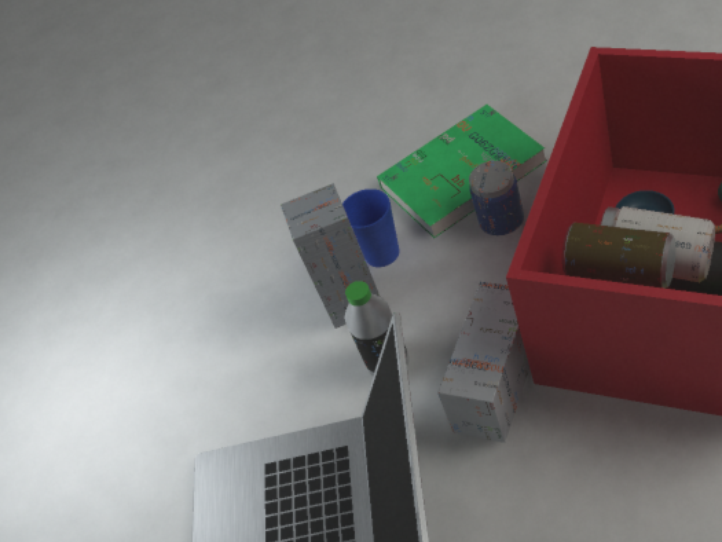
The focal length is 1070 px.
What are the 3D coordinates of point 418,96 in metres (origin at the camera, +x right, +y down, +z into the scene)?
(0.096, -0.291, 1.787)

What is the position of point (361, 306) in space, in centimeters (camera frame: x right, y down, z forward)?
(0.0, 4.4, 134.3)

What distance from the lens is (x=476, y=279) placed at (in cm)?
150.5

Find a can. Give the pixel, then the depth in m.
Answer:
(619, 255), 1.216 m

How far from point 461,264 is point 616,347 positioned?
34.5 cm

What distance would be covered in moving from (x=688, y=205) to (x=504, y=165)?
0.265 meters

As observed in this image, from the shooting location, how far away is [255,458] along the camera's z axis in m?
1.400

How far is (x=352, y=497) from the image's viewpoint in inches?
52.14

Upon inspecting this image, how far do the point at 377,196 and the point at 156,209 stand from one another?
0.436 m

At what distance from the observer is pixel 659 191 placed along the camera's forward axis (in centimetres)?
151.3

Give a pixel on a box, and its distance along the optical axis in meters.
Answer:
(327, 248), 1.402 meters

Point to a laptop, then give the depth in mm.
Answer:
(315, 538), 1301 mm

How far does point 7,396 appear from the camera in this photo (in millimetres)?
1603

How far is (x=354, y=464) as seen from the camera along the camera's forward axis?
1.354m

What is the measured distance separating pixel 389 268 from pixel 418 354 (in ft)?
0.539

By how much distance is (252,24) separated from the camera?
2049mm

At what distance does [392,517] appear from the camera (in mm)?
1180
